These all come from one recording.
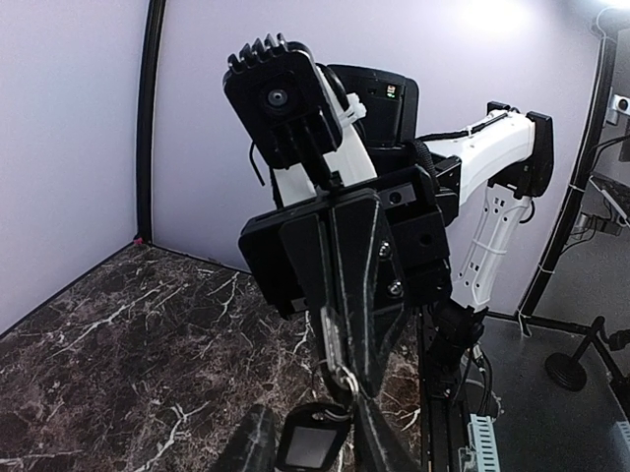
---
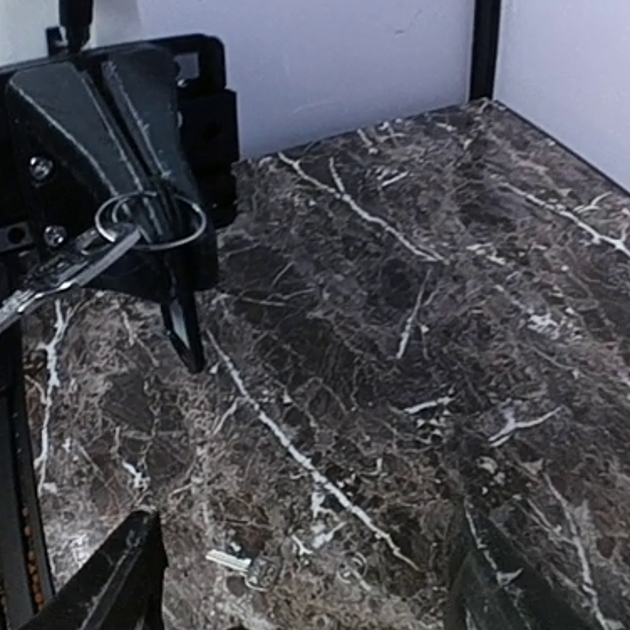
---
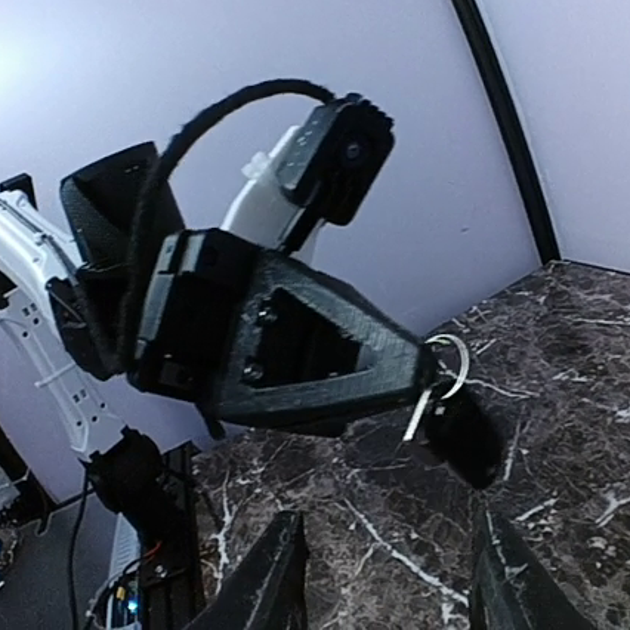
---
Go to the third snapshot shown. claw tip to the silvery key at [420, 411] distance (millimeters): 50
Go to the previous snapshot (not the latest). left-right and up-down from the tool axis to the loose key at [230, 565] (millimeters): left 50, then down 258
